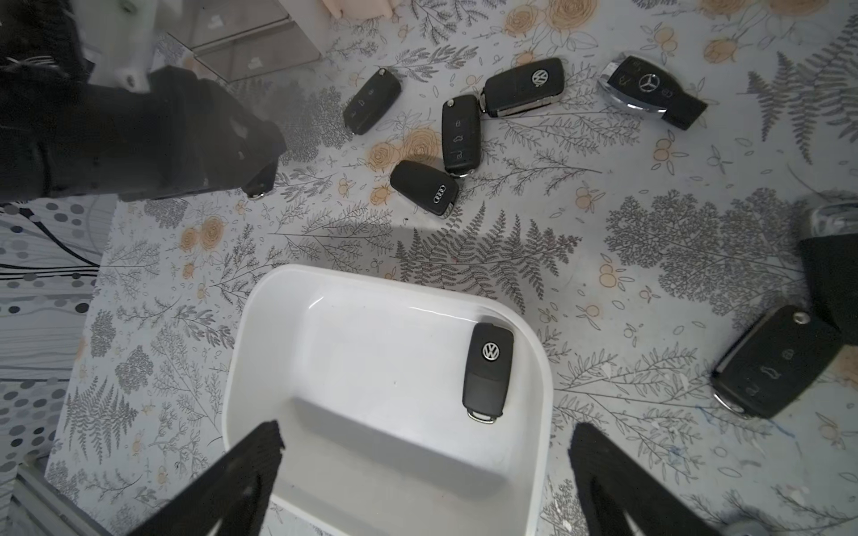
### Which vertical rule-of-thirds line is the box at (260, 324) farther from: right or left?
Right

### To approach the VW key at (488, 367) from its side facing away from the gripper, should you come in from the left or right, in the camera's view?
Right

